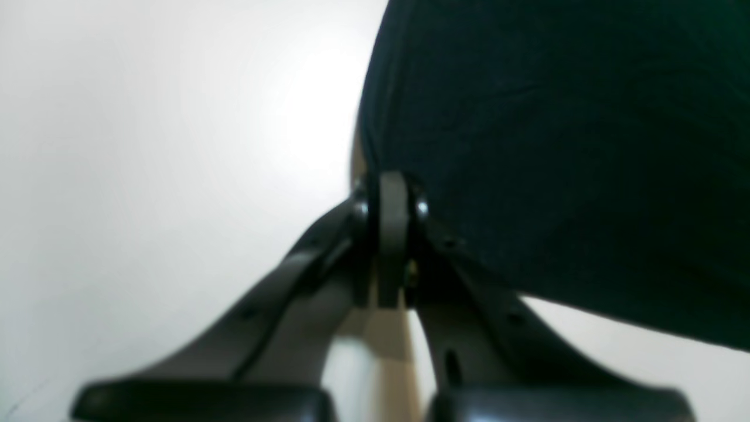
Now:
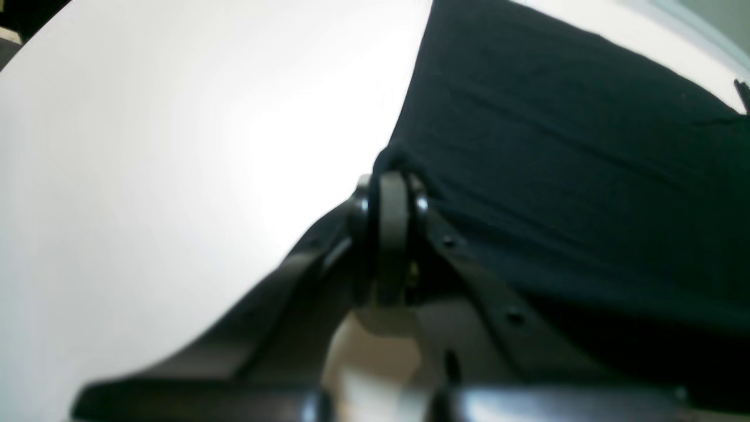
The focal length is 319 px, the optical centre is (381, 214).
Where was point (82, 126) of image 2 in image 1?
out of view
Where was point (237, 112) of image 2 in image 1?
out of view
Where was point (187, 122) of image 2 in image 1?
out of view
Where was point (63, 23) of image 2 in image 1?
out of view
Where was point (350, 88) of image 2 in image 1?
out of view
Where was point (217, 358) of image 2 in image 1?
on the gripper
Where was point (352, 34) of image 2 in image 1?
out of view
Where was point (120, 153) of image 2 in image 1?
out of view
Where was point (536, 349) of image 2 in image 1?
on the gripper
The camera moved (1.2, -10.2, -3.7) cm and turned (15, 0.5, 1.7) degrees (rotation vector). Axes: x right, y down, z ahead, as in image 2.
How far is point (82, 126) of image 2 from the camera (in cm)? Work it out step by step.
In image 1: out of view, so can't triangulate
Depth ≈ 20.5 cm
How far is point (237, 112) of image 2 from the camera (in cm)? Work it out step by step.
In image 1: out of view, so can't triangulate
Depth ≈ 23.1 cm
